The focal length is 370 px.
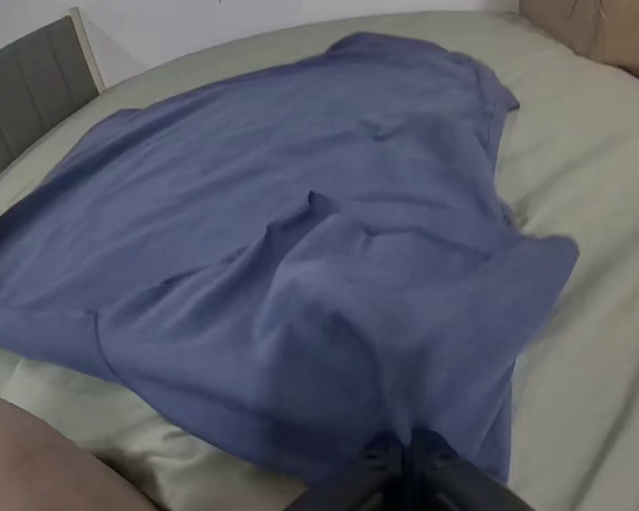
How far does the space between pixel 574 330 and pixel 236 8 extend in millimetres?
1293

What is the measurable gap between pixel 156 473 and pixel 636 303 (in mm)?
239

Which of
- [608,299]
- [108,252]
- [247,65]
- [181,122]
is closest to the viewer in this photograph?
[608,299]

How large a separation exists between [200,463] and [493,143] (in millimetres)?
273

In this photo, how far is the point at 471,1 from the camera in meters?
0.864

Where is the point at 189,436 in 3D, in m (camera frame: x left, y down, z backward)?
(0.063, 0.080, -0.152)

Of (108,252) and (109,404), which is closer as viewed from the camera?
(109,404)

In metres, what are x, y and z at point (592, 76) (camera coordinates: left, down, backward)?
(-0.341, -0.250, -0.357)

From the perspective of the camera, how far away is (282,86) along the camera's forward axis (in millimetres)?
426

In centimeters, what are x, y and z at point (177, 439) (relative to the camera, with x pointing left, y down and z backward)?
(7.0, 8.2, -15.2)

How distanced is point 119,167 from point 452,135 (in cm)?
35.2

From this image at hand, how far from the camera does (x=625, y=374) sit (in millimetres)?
107

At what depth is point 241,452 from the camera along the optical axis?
0.136m

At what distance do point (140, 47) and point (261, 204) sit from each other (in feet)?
4.445

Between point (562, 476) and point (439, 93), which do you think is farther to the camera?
point (439, 93)

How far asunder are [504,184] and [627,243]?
8.7 cm

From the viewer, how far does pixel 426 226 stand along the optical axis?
0.184 m

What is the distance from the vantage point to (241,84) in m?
0.470

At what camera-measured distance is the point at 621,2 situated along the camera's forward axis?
1.112 ft

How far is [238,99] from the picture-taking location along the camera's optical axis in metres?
0.429

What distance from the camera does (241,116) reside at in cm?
38.3

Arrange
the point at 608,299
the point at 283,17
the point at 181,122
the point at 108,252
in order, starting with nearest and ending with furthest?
the point at 608,299 → the point at 108,252 → the point at 181,122 → the point at 283,17

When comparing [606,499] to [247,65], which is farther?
[247,65]
